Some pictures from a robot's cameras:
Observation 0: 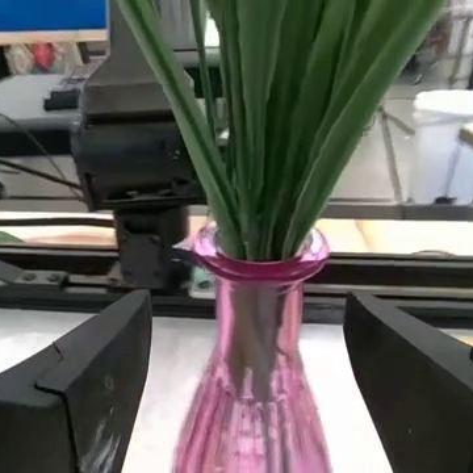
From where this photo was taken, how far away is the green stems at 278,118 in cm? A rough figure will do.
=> Around 11 cm
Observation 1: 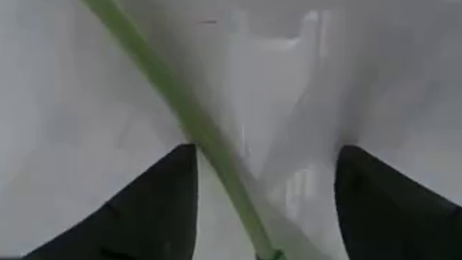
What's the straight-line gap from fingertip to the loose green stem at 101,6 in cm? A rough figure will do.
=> Around 5 cm
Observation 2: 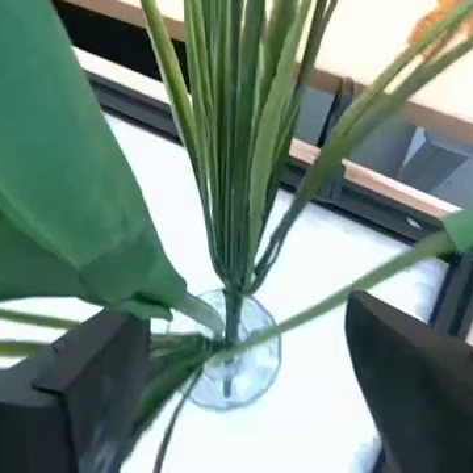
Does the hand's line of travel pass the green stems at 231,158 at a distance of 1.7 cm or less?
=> No
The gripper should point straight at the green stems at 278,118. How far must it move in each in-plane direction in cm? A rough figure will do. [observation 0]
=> Right by 1 cm, up by 5 cm
